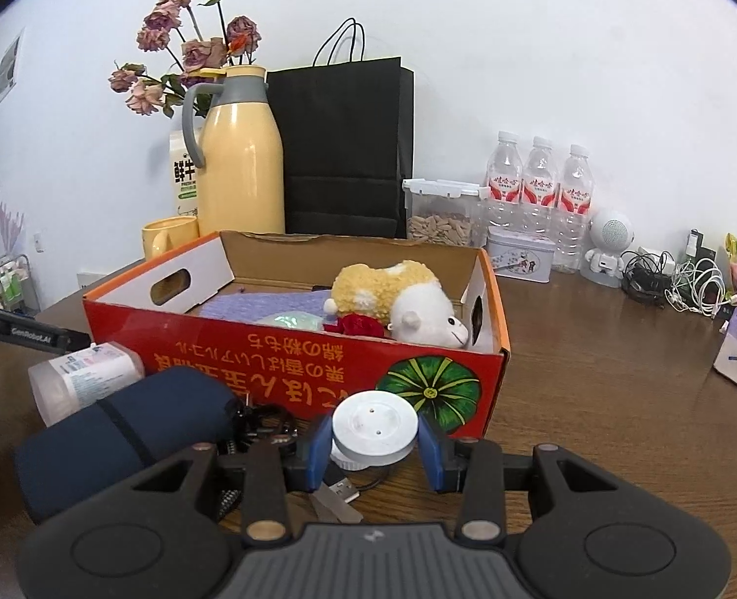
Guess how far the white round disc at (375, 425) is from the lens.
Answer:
About 0.115 metres.
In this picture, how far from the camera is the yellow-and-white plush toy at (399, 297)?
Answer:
About 0.317 metres.
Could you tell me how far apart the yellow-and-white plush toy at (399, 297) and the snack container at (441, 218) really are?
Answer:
About 0.257 metres.
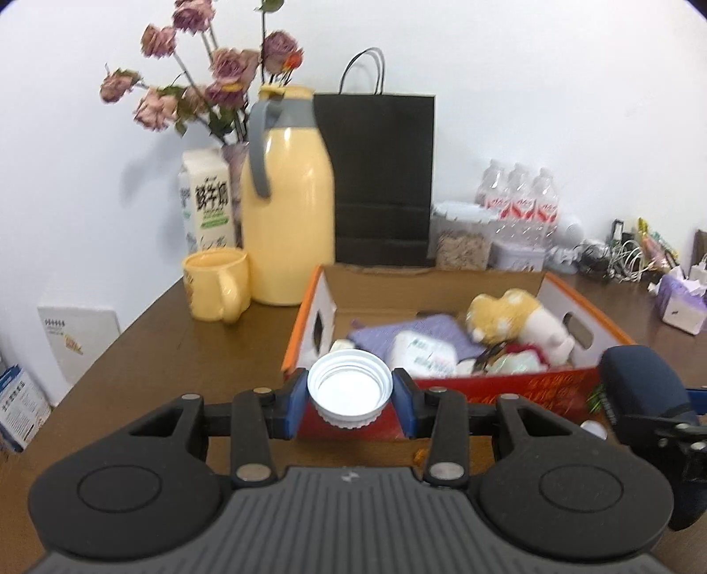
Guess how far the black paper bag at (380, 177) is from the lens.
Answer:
About 0.545 metres.
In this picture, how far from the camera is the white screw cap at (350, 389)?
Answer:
About 0.131 metres.
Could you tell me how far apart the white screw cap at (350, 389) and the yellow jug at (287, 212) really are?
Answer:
About 0.340 metres.
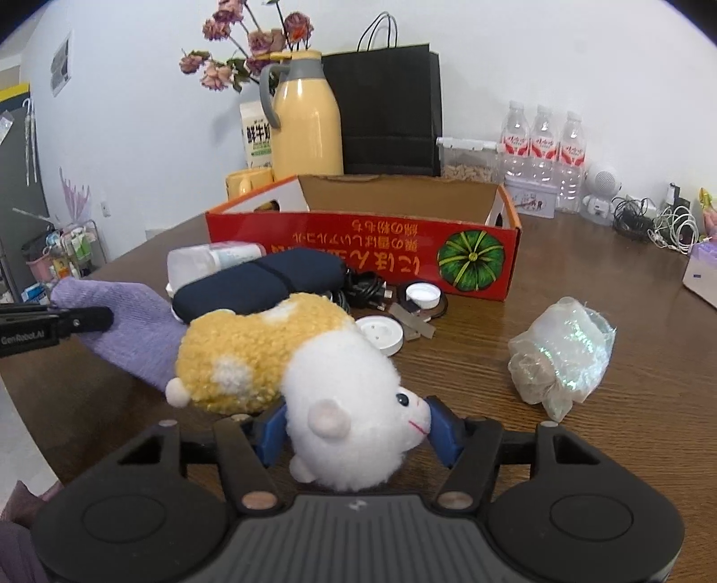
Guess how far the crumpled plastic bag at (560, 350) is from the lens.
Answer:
About 0.153 metres.
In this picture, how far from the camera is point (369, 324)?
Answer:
About 0.251 metres.
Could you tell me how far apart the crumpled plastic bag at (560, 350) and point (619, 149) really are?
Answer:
About 0.697 metres.
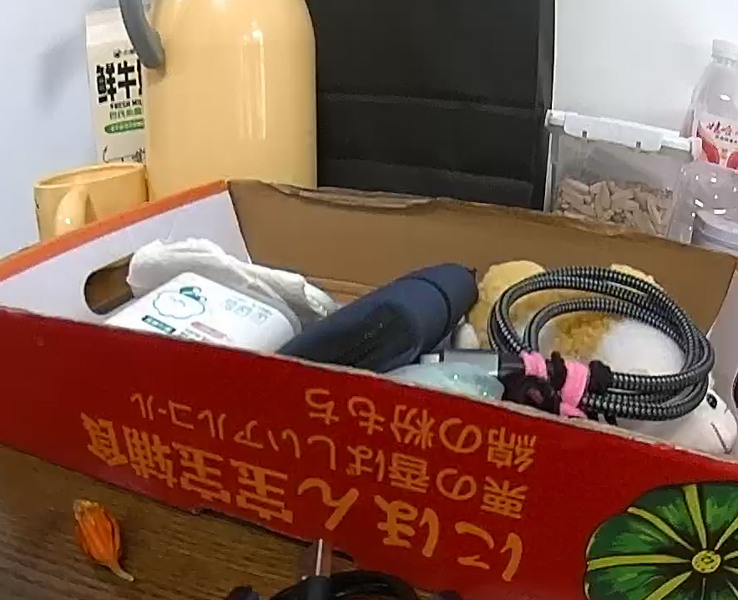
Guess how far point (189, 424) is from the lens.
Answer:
About 0.178 metres.
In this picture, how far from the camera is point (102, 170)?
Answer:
About 0.519 metres.
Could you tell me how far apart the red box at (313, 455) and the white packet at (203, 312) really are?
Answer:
About 0.094 metres.
